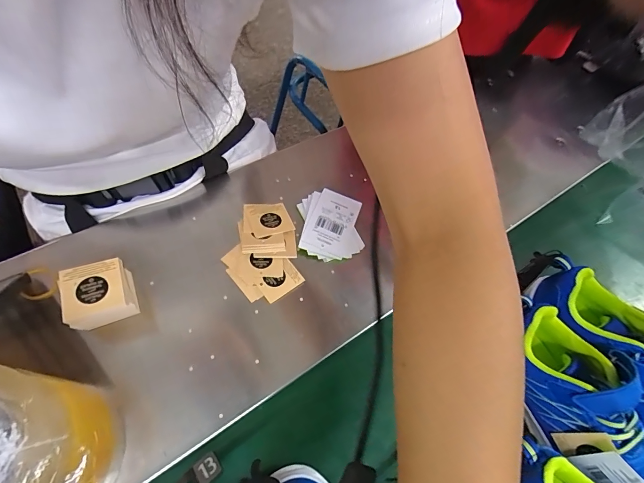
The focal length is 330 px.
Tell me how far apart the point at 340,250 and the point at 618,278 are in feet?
1.295

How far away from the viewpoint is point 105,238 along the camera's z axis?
382 mm

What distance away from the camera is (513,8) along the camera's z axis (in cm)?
43.2

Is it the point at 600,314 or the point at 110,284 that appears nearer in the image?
the point at 110,284

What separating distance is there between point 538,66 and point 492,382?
2.096 ft

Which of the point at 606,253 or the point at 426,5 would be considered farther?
the point at 606,253

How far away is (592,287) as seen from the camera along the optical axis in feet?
1.219

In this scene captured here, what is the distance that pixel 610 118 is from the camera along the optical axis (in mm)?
483

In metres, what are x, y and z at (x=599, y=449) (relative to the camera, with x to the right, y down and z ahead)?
(0.235, 0.177, 0.288)

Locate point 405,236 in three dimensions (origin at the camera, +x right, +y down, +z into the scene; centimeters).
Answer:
(4.7, -0.3, 19.3)

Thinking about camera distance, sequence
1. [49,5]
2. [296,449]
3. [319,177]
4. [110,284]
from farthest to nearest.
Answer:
[319,177] → [296,449] → [110,284] → [49,5]

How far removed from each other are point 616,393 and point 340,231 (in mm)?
274

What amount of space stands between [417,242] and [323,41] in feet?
0.368

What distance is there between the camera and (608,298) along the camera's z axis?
0.361 m

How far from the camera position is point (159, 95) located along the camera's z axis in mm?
195

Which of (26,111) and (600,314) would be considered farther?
(600,314)

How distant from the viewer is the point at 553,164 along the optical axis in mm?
541

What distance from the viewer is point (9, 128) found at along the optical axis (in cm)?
17.3

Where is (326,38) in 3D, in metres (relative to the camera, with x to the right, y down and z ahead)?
(0.002, -0.098, 0.164)

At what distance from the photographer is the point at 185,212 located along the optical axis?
40.3cm

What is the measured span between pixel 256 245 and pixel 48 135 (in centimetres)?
19.0

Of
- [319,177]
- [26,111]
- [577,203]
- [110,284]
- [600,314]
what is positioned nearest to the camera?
[26,111]

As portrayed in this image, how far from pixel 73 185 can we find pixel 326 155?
54.4cm
